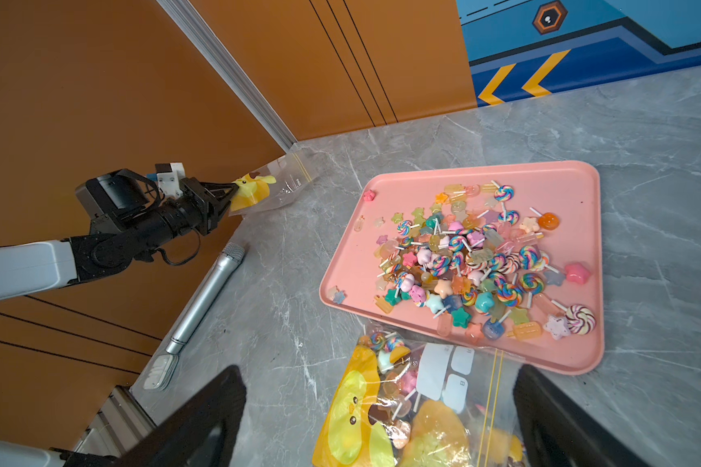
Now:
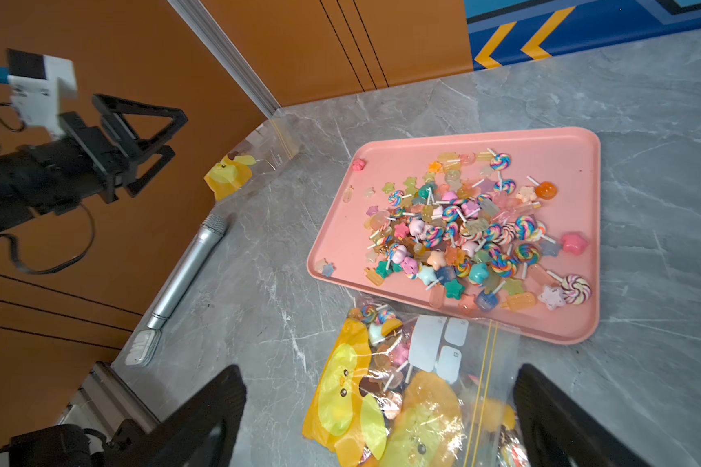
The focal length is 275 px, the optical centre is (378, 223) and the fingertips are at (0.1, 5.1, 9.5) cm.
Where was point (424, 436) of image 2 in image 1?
[432, 466]
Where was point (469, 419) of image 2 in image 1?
[476, 450]
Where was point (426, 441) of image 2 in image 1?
out of view
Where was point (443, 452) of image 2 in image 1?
out of view
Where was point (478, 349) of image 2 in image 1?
[484, 378]
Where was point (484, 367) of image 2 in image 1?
[490, 397]
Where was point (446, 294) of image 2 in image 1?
[453, 322]
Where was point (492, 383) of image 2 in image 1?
[498, 413]
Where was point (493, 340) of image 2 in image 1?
[499, 369]
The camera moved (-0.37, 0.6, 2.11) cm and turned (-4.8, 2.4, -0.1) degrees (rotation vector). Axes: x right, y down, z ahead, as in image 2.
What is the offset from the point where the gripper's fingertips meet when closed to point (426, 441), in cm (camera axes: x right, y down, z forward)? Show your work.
In image 1: out of view, so can't triangulate
Estimated depth ≈ 24.5 cm
Right of the camera ≈ 4.3 cm
Down from the camera ≈ 18.1 cm
From the fingertips = (right, down, depth) - fingertips = (4.3, 18.1, 24.5) - (0.1, 5.1, 9.5) = (4.2, 13.0, 15.0) cm
Would closing now pinch that exact spot? no
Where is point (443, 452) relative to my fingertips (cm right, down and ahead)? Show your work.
In image 1: out of view, so can't triangulate
Estimated depth ≈ 23.7 cm
Right of the camera ≈ 5.6 cm
Down from the camera ≈ 18.5 cm
From the fingertips = (right, down, depth) - fingertips = (5.6, 18.5, 23.7) - (0.1, 5.1, 9.5) = (5.5, 13.4, 14.2) cm
Would closing now pinch that exact spot? no
